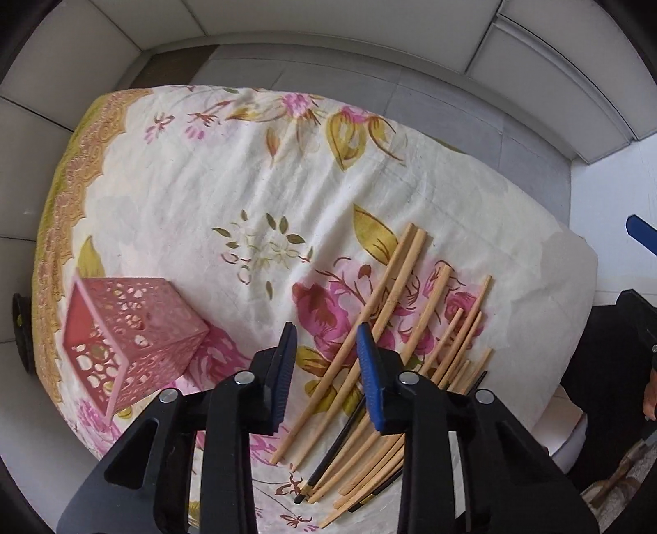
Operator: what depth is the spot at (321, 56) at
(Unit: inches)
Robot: Roughly 19.8 in.
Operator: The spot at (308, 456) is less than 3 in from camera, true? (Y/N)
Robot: N
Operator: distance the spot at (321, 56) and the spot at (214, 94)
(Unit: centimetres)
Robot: 50.5 cm or so.
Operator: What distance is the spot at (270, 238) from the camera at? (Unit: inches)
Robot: Approximately 7.3 in.
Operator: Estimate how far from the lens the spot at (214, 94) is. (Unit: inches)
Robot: 7.8 in.
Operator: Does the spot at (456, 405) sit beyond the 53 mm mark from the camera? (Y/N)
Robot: Y
